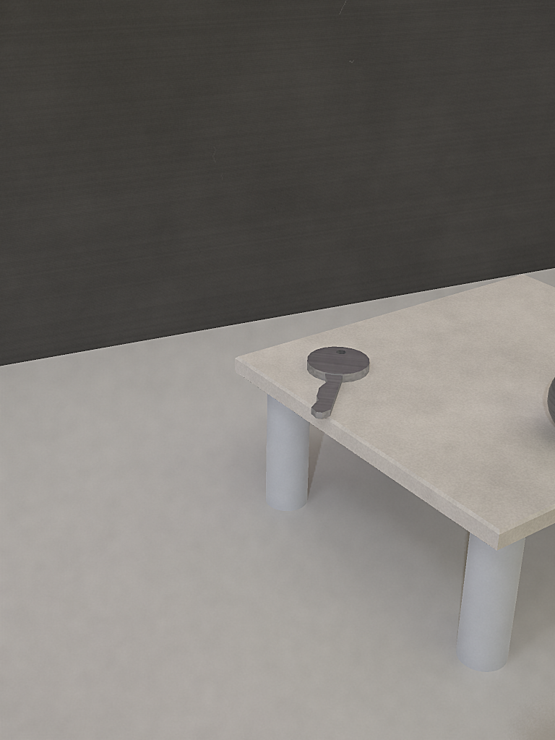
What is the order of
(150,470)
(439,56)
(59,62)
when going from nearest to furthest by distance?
1. (150,470)
2. (59,62)
3. (439,56)

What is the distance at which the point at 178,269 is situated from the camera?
0.60 m

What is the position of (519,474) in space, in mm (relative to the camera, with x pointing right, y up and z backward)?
(82, -35, -358)

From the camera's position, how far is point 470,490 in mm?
348

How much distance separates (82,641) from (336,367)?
14.1 cm

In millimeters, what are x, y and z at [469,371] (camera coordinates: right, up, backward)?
(77, -1, -426)

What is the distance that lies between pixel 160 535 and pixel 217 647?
2.86 inches

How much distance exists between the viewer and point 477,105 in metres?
0.64

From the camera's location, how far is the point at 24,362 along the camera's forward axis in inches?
22.84

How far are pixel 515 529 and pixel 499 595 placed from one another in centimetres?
3.4

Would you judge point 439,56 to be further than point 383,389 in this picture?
Yes

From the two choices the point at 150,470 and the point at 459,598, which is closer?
the point at 459,598

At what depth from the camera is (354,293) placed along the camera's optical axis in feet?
2.16

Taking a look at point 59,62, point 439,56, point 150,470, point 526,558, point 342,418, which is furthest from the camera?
point 439,56

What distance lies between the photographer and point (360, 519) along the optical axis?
0.45m

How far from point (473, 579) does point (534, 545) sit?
89 millimetres

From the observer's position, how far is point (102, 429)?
51.6 centimetres

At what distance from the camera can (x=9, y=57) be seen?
1.676ft

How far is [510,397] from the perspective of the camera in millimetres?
407

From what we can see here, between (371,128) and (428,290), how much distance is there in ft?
0.39

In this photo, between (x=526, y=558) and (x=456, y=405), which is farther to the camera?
(x=526, y=558)

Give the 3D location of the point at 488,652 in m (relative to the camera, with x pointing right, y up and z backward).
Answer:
(0.073, -0.097, -0.366)

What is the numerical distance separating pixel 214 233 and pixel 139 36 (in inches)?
4.59
